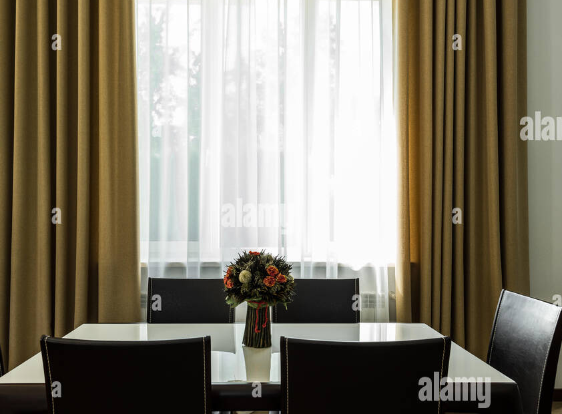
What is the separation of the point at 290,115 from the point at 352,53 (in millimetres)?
524

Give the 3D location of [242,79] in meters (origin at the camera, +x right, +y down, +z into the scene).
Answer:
(-0.23, -0.75, 3.29)

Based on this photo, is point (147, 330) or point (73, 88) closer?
point (147, 330)

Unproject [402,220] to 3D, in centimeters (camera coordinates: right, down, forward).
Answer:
(71, 8, 324)

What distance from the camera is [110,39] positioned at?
124 inches

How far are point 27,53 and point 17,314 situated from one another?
1.48 metres

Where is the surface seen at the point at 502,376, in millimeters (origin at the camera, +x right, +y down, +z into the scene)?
(605, 465, 1498)

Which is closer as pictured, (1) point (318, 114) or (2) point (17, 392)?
(2) point (17, 392)

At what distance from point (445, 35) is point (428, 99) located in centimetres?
38

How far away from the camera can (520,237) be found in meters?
3.33

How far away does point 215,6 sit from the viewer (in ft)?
10.9

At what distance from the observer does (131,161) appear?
10.3 feet

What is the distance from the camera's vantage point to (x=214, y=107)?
326 cm

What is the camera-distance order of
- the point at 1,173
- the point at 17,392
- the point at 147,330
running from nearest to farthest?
the point at 17,392 < the point at 147,330 < the point at 1,173

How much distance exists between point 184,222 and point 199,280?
96cm

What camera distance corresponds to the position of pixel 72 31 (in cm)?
318

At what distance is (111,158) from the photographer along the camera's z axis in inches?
123

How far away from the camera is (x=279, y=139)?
3.30 m

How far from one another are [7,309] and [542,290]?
3.21 m

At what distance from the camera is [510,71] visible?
332 centimetres

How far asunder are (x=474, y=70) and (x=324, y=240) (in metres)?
1.31

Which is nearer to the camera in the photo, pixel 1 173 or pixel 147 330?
pixel 147 330

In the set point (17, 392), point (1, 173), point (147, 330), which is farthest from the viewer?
point (1, 173)
